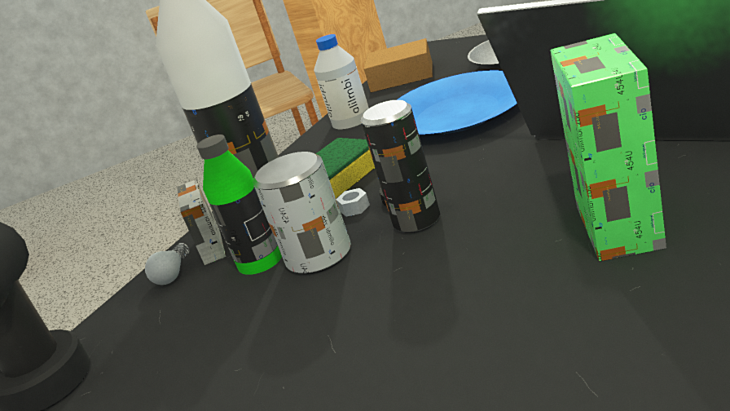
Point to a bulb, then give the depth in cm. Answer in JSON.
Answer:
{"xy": [165, 264], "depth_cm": 79.9}

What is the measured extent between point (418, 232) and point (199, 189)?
0.268 m

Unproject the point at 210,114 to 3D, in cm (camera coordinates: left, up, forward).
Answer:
(18.0, 10.6, 83.7)

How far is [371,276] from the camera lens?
0.714 m

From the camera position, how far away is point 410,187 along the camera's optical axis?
733 mm

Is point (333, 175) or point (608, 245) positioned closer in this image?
point (608, 245)

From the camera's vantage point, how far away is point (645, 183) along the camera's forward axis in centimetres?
59.1

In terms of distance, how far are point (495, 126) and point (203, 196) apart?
0.384m

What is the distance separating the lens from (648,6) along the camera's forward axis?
0.651 meters

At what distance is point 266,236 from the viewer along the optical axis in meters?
0.775

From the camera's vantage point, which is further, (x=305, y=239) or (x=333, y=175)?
(x=333, y=175)

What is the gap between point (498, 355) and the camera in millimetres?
563

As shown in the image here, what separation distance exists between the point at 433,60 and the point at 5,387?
857mm

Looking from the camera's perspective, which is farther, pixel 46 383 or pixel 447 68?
pixel 447 68

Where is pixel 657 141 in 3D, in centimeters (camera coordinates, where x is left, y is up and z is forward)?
(-32.0, 7.0, 78.6)

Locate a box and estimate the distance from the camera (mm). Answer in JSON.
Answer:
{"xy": [398, 65], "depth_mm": 1174}

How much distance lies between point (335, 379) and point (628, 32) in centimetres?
42.4

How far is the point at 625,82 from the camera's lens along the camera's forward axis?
1.809ft

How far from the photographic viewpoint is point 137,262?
2811mm
